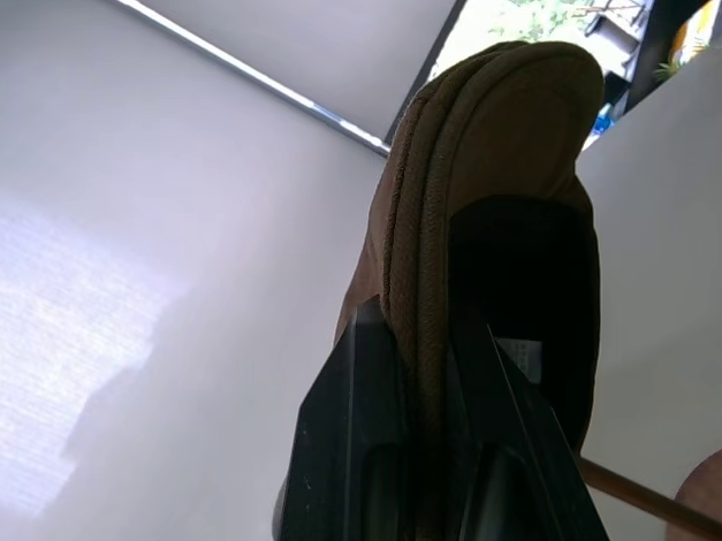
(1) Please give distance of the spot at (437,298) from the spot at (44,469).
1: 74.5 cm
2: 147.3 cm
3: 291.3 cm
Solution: 1
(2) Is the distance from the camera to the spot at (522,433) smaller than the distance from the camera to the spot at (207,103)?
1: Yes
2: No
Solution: 1
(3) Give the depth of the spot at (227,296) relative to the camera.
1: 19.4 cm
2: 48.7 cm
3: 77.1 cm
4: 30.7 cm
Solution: 3
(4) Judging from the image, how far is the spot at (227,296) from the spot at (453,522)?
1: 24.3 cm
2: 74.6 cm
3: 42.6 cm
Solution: 2
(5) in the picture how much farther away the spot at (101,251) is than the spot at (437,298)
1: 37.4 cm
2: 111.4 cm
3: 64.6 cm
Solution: 3
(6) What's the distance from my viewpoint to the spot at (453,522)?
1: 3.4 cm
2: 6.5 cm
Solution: 2
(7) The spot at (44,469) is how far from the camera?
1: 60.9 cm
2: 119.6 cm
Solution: 1
